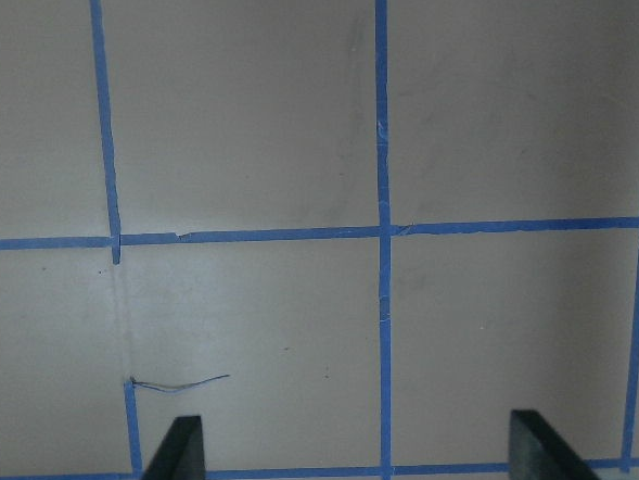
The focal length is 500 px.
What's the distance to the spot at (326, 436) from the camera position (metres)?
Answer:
Roughly 0.493m.
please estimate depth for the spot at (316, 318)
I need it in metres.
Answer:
It's roughly 0.473m from the lens.
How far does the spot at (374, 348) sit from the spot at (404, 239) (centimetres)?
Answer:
Best guess: 10.7cm.
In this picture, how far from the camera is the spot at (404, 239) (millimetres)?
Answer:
Maybe 461mm.
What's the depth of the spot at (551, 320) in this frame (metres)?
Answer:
Approximately 0.474m.
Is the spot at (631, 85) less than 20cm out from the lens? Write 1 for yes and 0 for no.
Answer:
0
